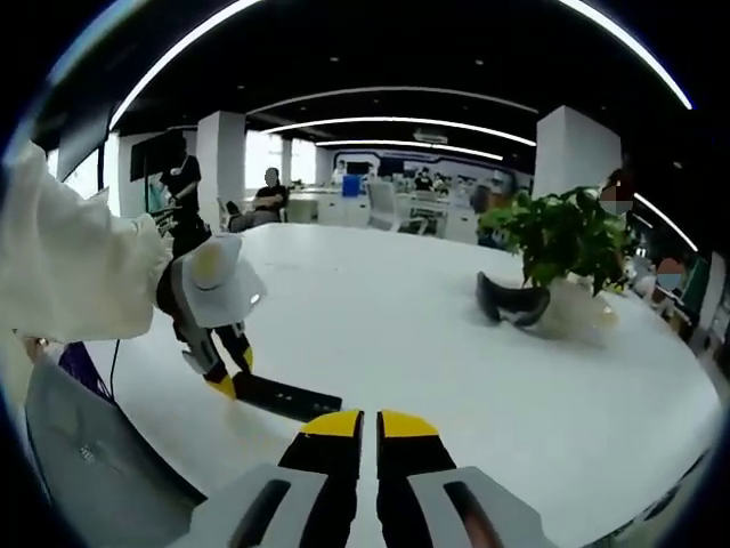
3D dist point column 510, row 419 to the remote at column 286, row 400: 279 mm.
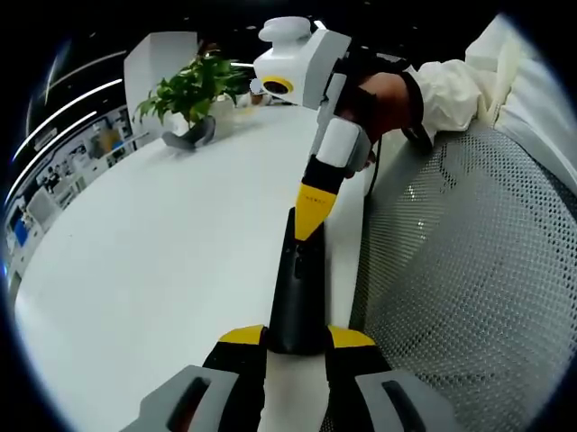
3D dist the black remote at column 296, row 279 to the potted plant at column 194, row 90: 591 mm.
